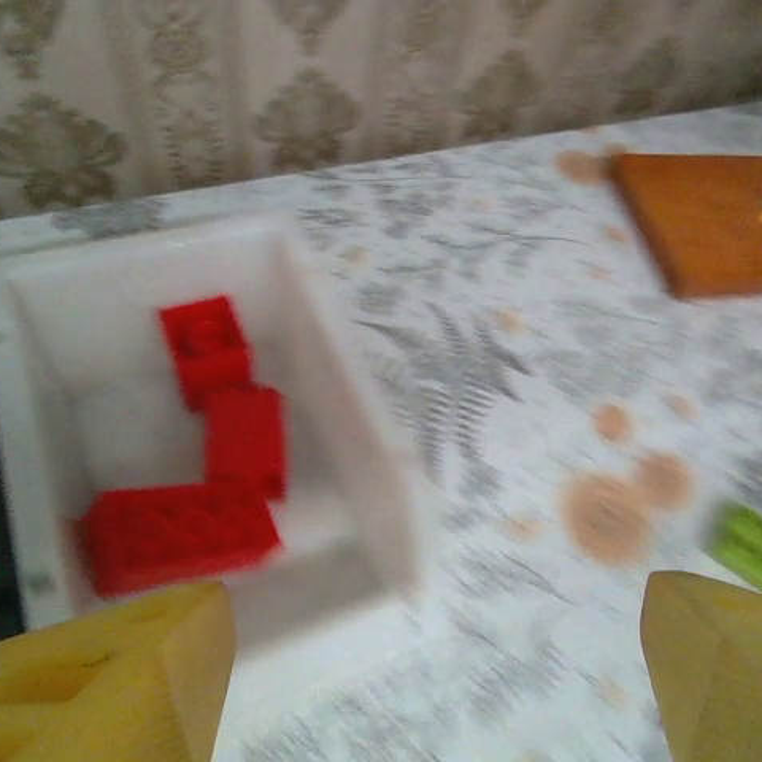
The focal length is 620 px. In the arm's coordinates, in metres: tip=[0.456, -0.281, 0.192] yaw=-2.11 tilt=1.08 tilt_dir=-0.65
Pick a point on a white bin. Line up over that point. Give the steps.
White bin: pixel (365, 478)
Where the gripper would land: (349, 734)
Offset right in the image ≈ -0.003 m
Offset up in the image ≈ 0.082 m
Image right, in the arm's axes = (cos(yaw), sin(yaw)) = (cos(-2.11), sin(-2.11)) = (-0.513, -0.858)
Image up, in the arm's axes = (-sin(yaw), cos(yaw)) = (0.858, -0.513)
Move = offset right × image right + offset up × image up = -0.003 × (-0.513, -0.858) + 0.082 × (0.858, -0.513) = (0.072, -0.039) m
Target = tip + move = (0.456, -0.281) + (0.072, -0.039) = (0.528, -0.320) m
Distance to move = √(0.072² + (-0.039)²) = 0.082 m
Lined up to begin with (within 0.02 m)? 0.082 ≥ 0.02, so no
